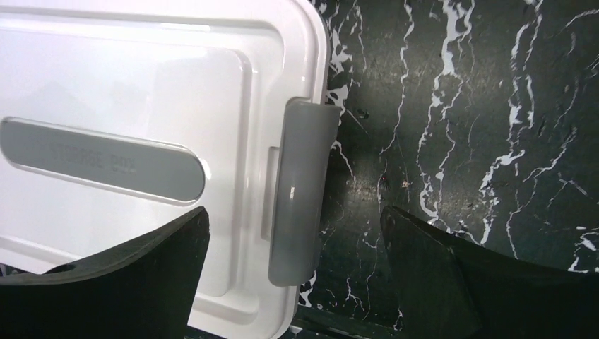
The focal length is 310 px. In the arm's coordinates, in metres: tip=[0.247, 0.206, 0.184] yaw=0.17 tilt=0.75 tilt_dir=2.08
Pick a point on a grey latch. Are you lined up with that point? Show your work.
Grey latch: at (311, 126)
Going straight down, the gripper lands at: (304, 203)
Error right in the image: about 0.004 m
Error up in the image: about 0.040 m
Image right, in the arm's axes = (cos(yaw), sin(yaw)) = (cos(0.17), sin(0.17)) = (0.986, 0.169)
Image up, in the arm's axes = (-sin(yaw), cos(yaw)) = (-0.169, 0.986)
Move = error right * image right + error up * image up = 0.004 * (0.986, 0.169) + 0.040 * (-0.169, 0.986) = (-0.003, 0.040) m
Goal = tip + move = (0.247, 0.206) + (-0.003, 0.040) = (0.244, 0.246) m
Distance to move = sqrt((-0.003)^2 + 0.040^2) = 0.040 m
Lined up (within 0.02 m)? 0.040 >= 0.02, so no
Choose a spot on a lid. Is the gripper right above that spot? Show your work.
Lid: at (155, 87)
Going straight down, the gripper lands at: (304, 203)
Error right in the image: about -0.087 m
Error up in the image: about 0.062 m
Image right, in the arm's axes = (cos(yaw), sin(yaw)) = (cos(0.17), sin(0.17)) = (0.986, 0.169)
Image up, in the arm's axes = (-sin(yaw), cos(yaw)) = (-0.169, 0.986)
Move = error right * image right + error up * image up = -0.087 * (0.986, 0.169) + 0.062 * (-0.169, 0.986) = (-0.096, 0.046) m
Goal = tip + move = (0.247, 0.206) + (-0.096, 0.046) = (0.151, 0.252) m
Distance to move = sqrt((-0.096)^2 + 0.046^2) = 0.106 m
Lined up (within 0.02 m)? 0.106 >= 0.02, so no
